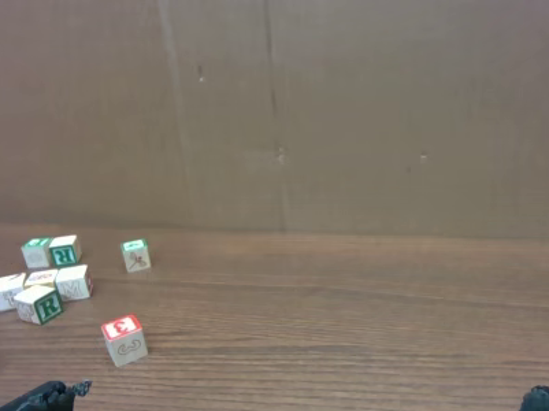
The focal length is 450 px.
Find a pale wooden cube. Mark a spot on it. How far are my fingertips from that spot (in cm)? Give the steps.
Where the fingertips would meet: pixel (307, 408), depth ≈ 9.5 cm
Pale wooden cube: pixel (122, 330), depth ≈ 39.6 cm
Forward = object depth − fingertip depth = 39.6 − 9.5 = 30.1 cm
Right of the fingertips ≈ -16.6 cm
Down from the fingertips ≈ 4.2 cm
Straight-line distance = √(forward² + right² + down²) = √(30.1² + (-16.6)² + 4.2²) = 34.6 cm
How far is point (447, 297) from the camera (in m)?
0.473
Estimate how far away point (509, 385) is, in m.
0.353
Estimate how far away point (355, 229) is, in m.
0.635
